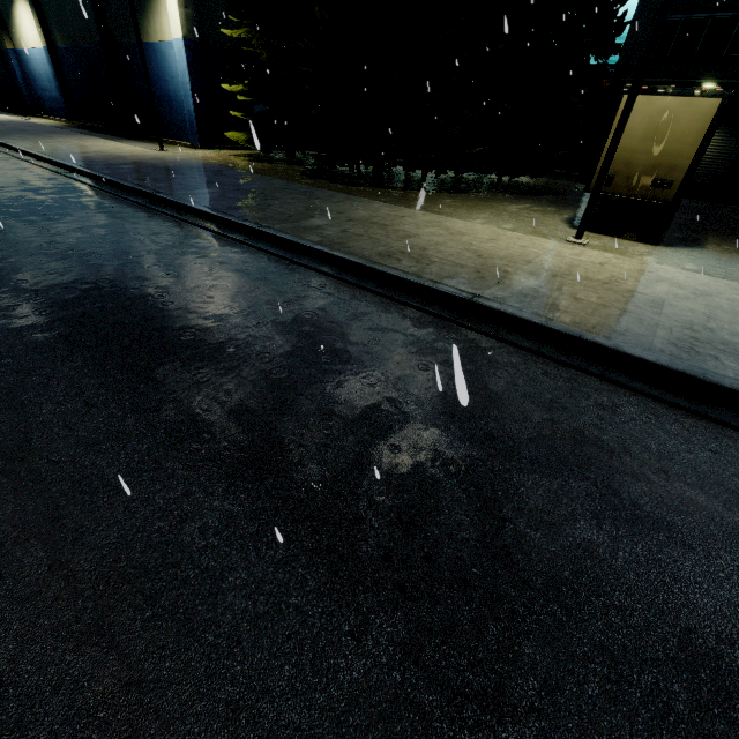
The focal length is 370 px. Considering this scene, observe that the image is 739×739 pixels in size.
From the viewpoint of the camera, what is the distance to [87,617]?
219 cm

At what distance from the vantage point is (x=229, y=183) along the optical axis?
13109 millimetres

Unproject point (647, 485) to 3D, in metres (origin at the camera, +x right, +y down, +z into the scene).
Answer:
(2.51, 1.05, 3.34)

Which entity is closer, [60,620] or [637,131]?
[60,620]

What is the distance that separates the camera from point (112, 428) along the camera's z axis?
3.44 m

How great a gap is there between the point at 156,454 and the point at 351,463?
1.71m

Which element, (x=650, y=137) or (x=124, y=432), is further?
(x=650, y=137)

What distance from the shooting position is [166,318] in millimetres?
5250

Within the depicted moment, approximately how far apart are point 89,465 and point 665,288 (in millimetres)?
9275

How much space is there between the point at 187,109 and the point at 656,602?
95.0 ft

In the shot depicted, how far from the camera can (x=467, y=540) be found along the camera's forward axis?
2.77m

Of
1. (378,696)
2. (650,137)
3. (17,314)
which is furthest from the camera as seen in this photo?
(650,137)

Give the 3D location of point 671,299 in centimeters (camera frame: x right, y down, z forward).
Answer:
(539, -125, 659)

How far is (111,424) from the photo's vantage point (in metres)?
3.48

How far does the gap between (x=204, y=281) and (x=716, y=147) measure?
2664 centimetres

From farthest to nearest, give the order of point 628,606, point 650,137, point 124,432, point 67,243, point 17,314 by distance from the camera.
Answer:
point 650,137, point 67,243, point 17,314, point 124,432, point 628,606

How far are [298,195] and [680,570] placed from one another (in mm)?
12676

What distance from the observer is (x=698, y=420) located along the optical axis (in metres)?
4.18

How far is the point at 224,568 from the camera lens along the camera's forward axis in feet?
8.13

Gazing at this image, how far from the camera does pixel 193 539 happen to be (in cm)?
262

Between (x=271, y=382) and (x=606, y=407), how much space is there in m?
3.86

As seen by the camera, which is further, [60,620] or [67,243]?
[67,243]

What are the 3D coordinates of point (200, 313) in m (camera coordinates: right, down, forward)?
(-2.49, -0.82, 5.44)
